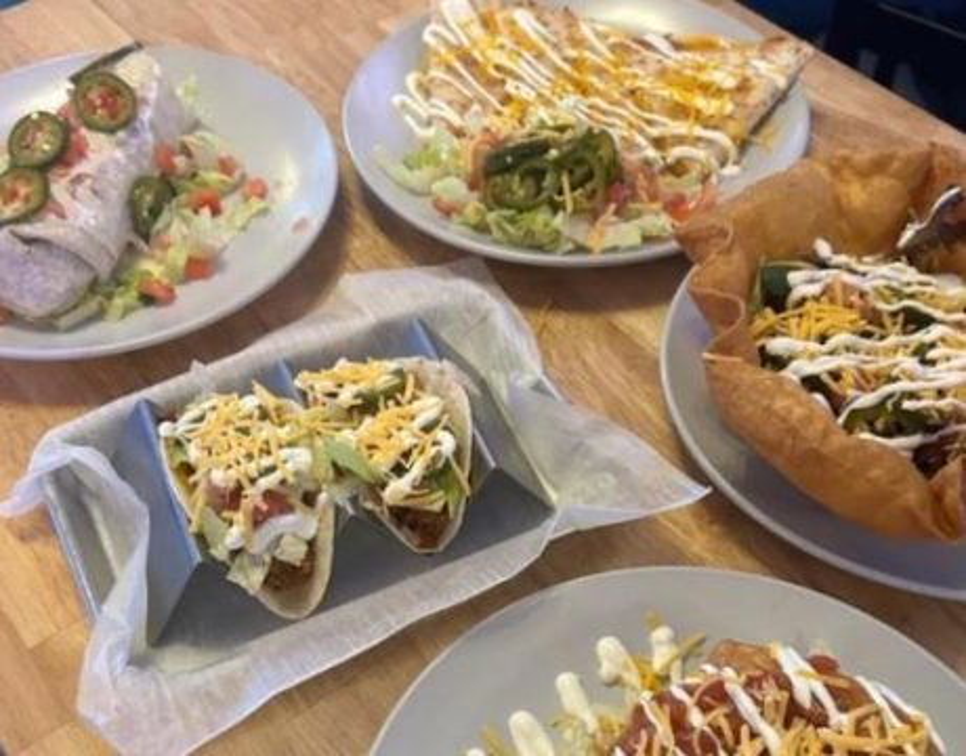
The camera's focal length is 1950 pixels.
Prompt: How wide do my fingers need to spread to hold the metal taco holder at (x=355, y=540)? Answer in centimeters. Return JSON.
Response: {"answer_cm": 11.5}

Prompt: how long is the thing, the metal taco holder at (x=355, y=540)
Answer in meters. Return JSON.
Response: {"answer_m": 0.220}

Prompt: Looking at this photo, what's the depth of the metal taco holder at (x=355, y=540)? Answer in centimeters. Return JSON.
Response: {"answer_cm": 91.6}

